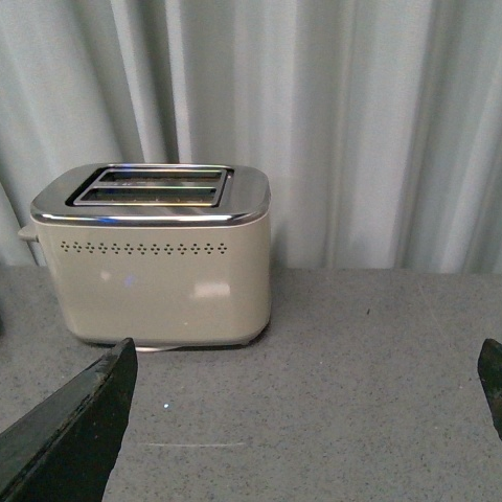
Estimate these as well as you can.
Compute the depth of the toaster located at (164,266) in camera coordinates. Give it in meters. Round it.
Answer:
0.43
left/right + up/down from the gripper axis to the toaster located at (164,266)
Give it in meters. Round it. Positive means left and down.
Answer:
+0.11, +0.15
